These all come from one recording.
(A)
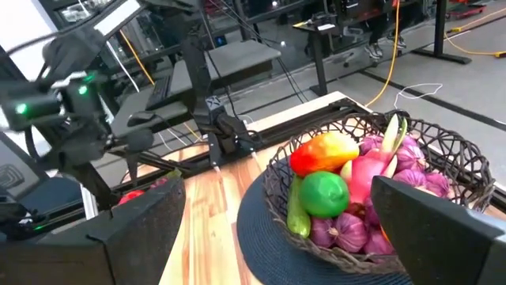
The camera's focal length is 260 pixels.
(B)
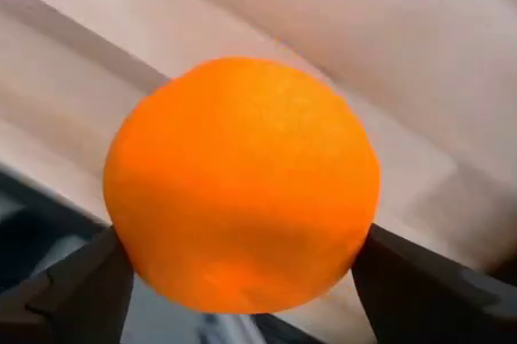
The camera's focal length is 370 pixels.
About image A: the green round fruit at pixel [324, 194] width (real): 68 mm
